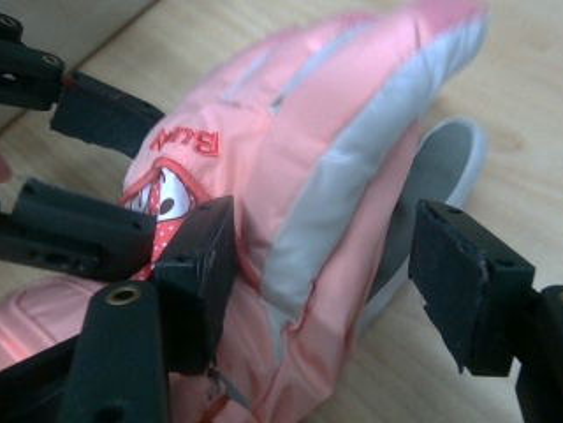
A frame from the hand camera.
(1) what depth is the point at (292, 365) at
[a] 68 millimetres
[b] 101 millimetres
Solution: b
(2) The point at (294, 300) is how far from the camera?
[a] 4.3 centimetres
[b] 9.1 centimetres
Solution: b
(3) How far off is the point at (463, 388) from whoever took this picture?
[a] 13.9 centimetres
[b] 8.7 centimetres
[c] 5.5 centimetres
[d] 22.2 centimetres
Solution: a
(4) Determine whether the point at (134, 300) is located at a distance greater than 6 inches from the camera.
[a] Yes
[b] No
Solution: b
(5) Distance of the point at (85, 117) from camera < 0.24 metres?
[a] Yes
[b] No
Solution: a
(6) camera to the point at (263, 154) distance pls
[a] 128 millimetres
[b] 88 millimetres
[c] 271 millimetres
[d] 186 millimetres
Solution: b
